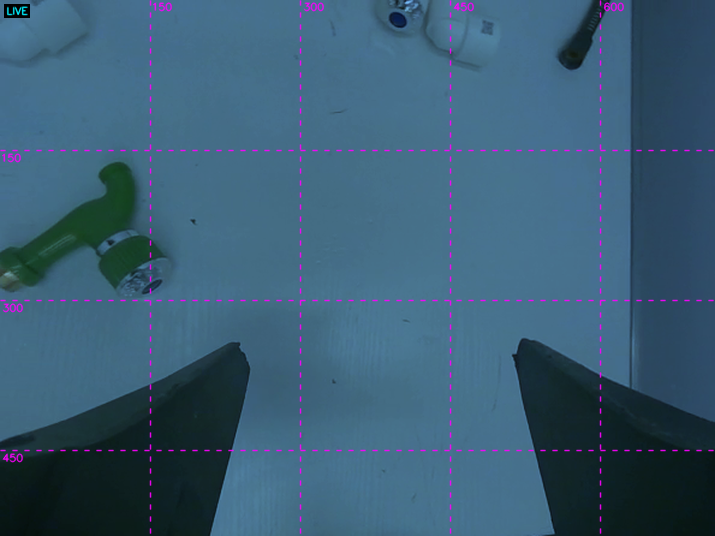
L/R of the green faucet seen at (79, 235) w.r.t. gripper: left
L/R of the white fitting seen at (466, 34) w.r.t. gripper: right
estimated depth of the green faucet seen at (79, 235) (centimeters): 29.5
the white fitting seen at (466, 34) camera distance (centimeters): 36.9
